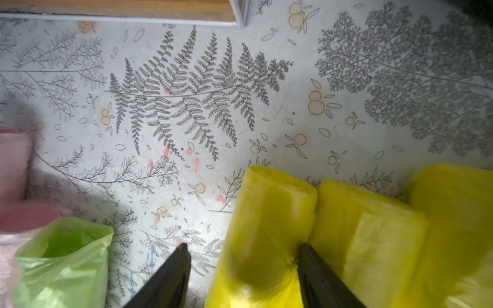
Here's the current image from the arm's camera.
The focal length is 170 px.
Query: How far sideways must you move the gripper to be aligned with the end roll near [267, 213] in millimeters? A rough figure will do.
Result: right by 11 mm
